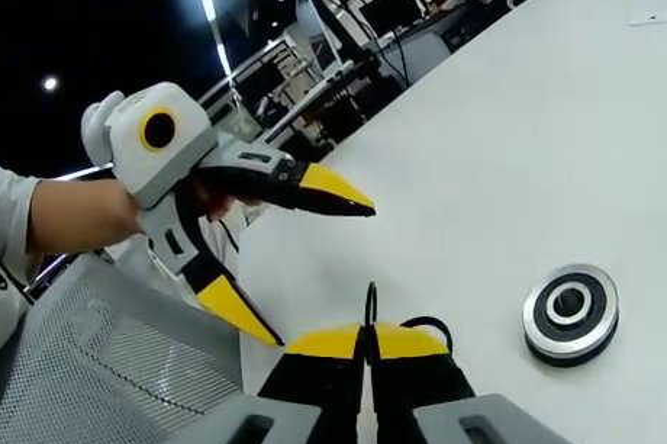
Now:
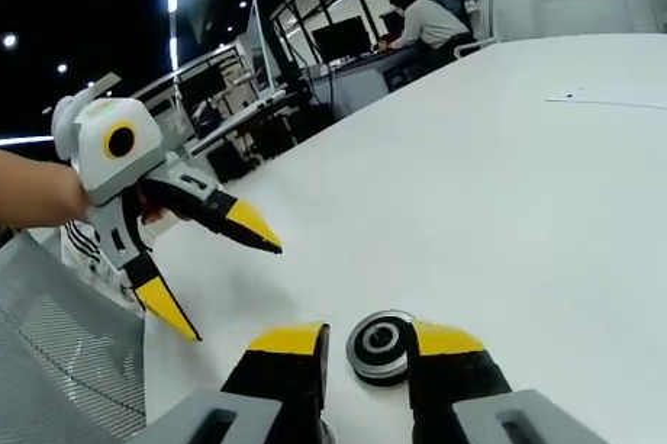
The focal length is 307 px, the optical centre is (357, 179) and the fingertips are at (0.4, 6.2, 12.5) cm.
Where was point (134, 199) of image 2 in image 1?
[192, 195]
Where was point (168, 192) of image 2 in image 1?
[226, 174]
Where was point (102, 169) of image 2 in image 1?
[144, 166]
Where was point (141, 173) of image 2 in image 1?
[192, 162]
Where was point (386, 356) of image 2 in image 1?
[577, 327]
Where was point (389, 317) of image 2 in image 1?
[573, 273]
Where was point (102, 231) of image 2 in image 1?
[155, 236]
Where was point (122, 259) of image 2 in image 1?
[180, 262]
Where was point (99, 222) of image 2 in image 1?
[151, 227]
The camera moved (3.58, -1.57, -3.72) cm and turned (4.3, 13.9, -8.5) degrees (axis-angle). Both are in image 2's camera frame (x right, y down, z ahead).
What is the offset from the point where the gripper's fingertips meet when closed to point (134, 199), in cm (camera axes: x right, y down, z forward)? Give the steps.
In image 1: (192, 195)
Lens distortion: too large to triangulate
Depth ≈ 21.4 cm
Right of the camera ≈ -19.3 cm
Down from the camera ≈ 1.7 cm
From the fingertips = (right, down, depth) − fingertips = (-19.3, 1.7, 21.4) − (0.4, 6.2, 12.5) = (-19.7, -4.5, 8.9) cm
Between the fingers? no
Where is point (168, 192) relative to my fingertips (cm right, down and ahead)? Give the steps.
In image 1: (226, 174)
Lens distortion: too large to triangulate
Depth ≈ 21.2 cm
Right of the camera ≈ -15.0 cm
Down from the camera ≈ 1.0 cm
From the fingertips = (right, down, depth) − fingertips = (-15.0, 1.0, 21.2) − (0.4, 6.2, 12.5) = (-15.4, -5.2, 8.7) cm
Between the fingers? no
